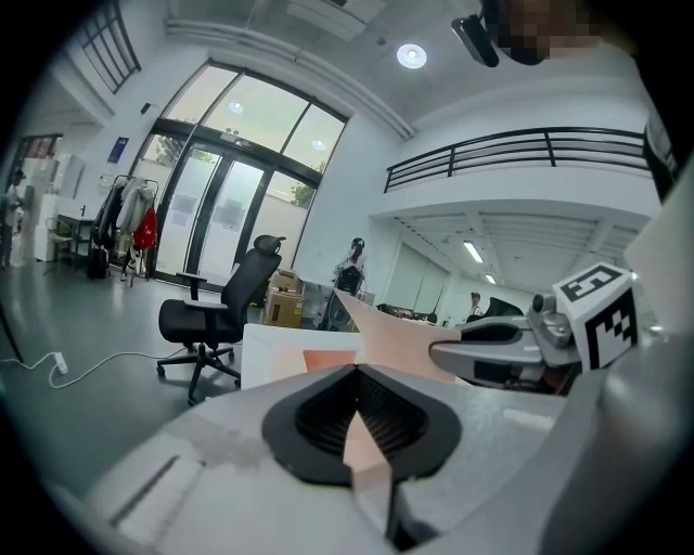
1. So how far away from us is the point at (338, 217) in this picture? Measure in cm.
299.6 centimeters
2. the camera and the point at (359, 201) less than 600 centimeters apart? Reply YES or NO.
YES
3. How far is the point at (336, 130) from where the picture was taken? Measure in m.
2.724 meters
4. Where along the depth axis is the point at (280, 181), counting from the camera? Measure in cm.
252.3 centimeters
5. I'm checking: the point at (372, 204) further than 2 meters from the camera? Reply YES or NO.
YES
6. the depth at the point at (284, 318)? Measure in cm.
209.9 centimeters
